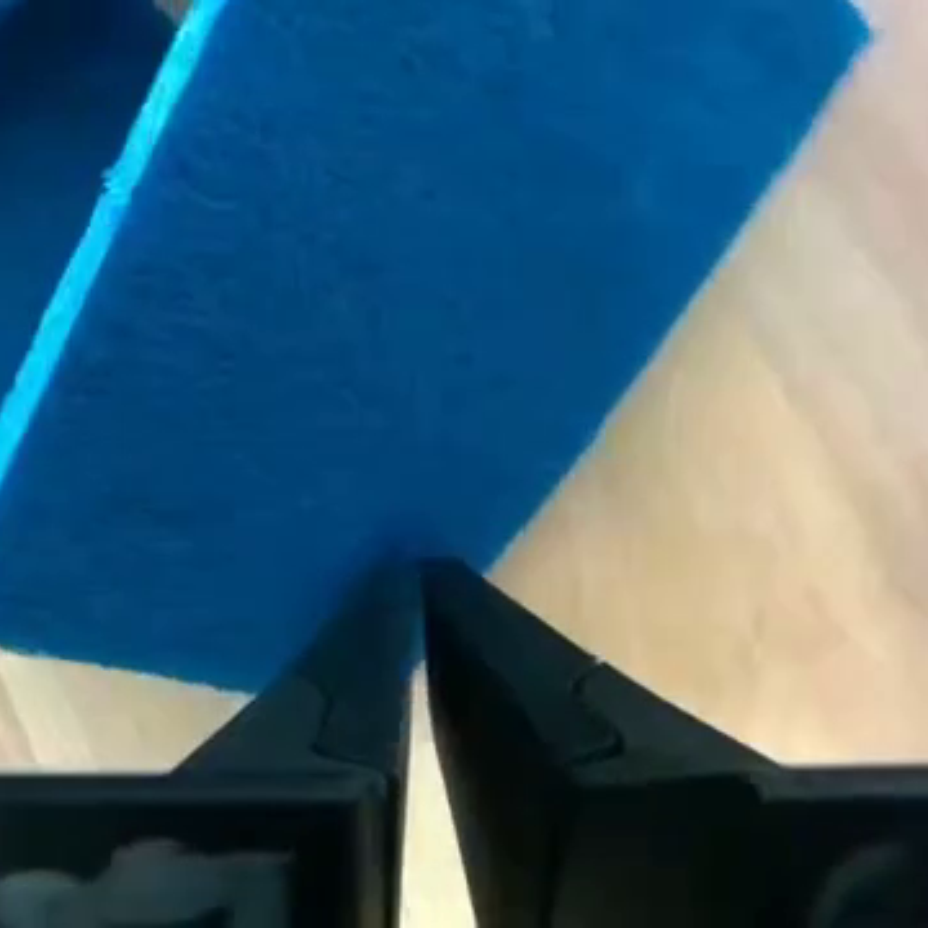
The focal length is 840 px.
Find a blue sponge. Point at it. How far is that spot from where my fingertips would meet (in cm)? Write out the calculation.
Where the fingertips would meet: at (438, 609), depth ≈ 10.9 cm
Blue sponge: at (436, 184), depth ≈ 8.2 cm
Ahead = object depth - fingertip depth = 8.2 - 10.9 = -2.7 cm
Right of the fingertips ≈ -0.3 cm
Down from the fingertips ≈ -4.6 cm
Distance = √(ahead² + right² + down²) = √((-2.7)² + (-0.3)² + (-4.6)²) = 5.3 cm
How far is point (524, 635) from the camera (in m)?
0.082
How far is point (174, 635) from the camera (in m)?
0.098
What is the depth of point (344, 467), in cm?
9.4
